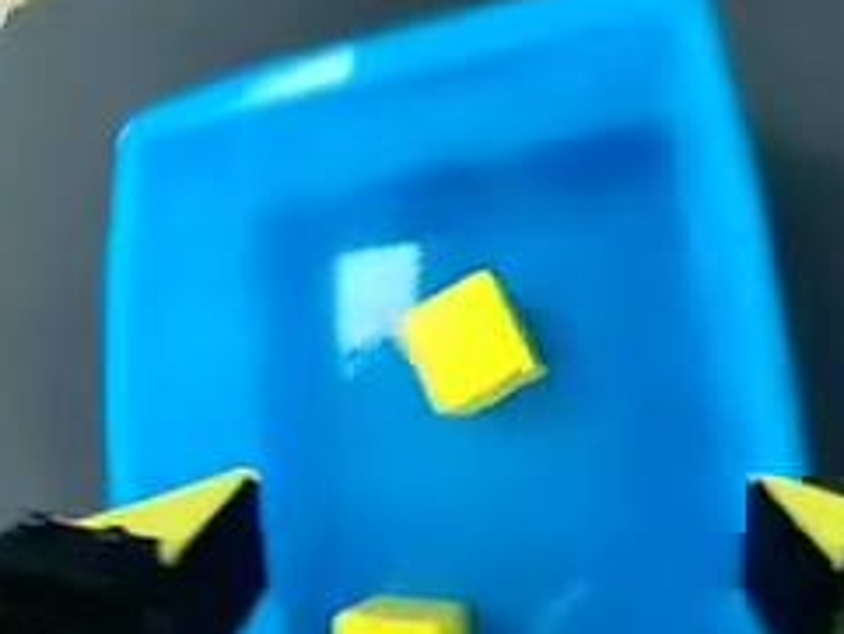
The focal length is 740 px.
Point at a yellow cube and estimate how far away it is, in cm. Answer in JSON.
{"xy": [460, 338], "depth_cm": 21.2}
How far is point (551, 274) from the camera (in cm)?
23.2
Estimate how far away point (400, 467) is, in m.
0.226
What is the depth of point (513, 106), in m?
0.214
